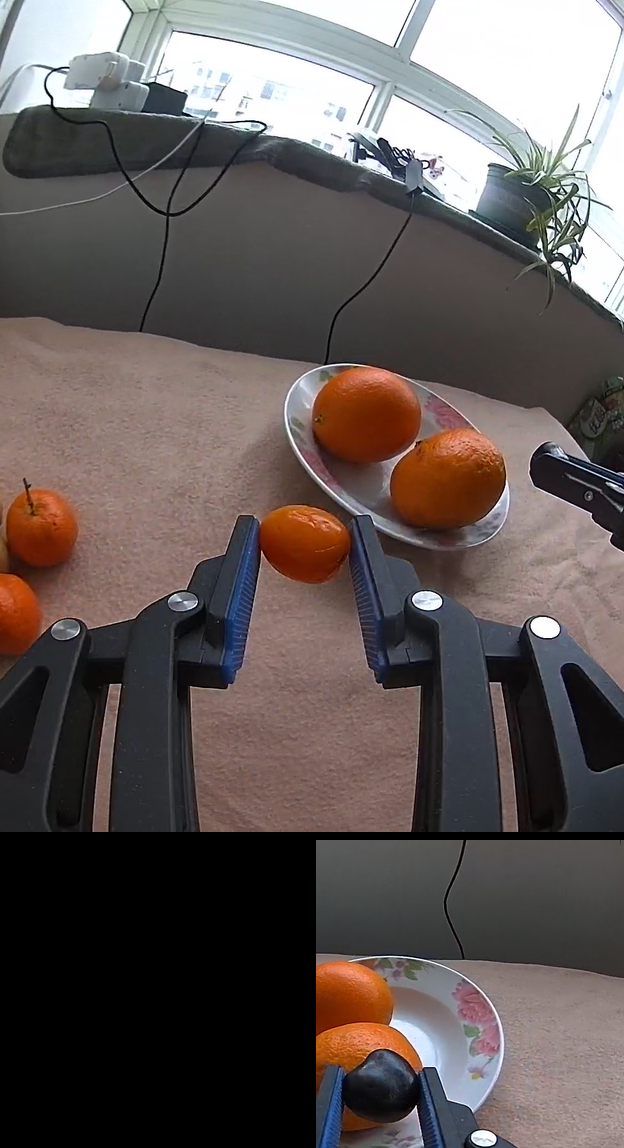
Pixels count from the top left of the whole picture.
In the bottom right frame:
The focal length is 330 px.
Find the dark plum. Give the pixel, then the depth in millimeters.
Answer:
(382, 1091), 105 millimeters

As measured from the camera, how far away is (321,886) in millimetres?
425

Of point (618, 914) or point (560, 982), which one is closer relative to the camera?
point (560, 982)

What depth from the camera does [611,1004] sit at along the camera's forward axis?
0.994ft

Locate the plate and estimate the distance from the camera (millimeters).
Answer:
(485, 1040), 226 millimeters

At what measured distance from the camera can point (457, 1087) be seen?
0.670ft

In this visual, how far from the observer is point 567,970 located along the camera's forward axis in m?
0.338

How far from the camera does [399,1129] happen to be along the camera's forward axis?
17.5 cm

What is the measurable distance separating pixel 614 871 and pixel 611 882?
0.017 meters

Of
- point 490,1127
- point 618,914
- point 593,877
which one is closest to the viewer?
point 490,1127

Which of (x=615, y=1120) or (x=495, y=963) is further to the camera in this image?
(x=495, y=963)

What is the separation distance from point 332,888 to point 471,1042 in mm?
332

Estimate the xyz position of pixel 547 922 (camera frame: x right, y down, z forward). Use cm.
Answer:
(11.3, -9.8, 45.3)

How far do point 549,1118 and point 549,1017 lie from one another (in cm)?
9.8

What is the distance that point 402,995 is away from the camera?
270 millimetres

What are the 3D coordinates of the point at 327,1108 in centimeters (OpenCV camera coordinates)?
(-3.9, 3.3, 8.4)

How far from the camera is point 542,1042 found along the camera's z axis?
26.3cm

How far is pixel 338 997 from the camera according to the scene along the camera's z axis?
19.9cm

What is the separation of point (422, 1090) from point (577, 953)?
1.391ft
